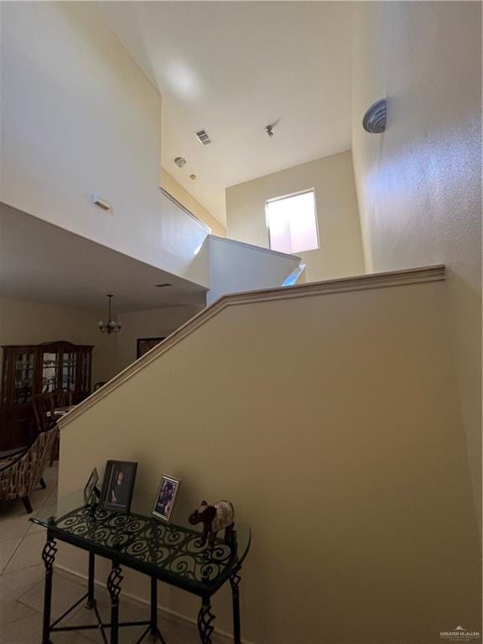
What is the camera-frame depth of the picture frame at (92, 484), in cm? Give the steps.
Edge pixels: (93, 468), (95, 504)
Actual size parallel to the image plane ≈ 22.2 cm
Apparent size = √((95 - 93)² + (504 - 468)²) = 36 px
Focal length ≈ 280 px
Depth = focal length · actual size / apparent size = 280 · 22.2 / 36 = 172.7 cm
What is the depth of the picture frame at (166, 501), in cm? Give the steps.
Edge pixels: (171, 476), (160, 519)
Actual size parallel to the image plane ≈ 24.4 cm
Apparent size = √((171 - 160)² + (519 - 476)²) = 44 px
Depth = focal length · actual size / apparent size = 280 · 24.4 / 44 = 155.3 cm
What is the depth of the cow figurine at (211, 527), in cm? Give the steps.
Edge pixels: (211, 503), (211, 548)
Actual size parallel to the image plane ≈ 20.0 cm
Apparent size = 548 - 503 = 45 px
Depth = focal length · actual size / apparent size = 280 · 20.0 / 45 = 124.4 cm
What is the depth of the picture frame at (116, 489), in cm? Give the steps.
Edge pixels: (122, 460), (114, 510)
Actual size parallel to the image plane ≈ 30.5 cm
Apparent size = √((122 - 114)² + (510 - 460)²) = 51 px
Depth = focal length · actual size / apparent size = 280 · 30.5 / 51 = 167.5 cm
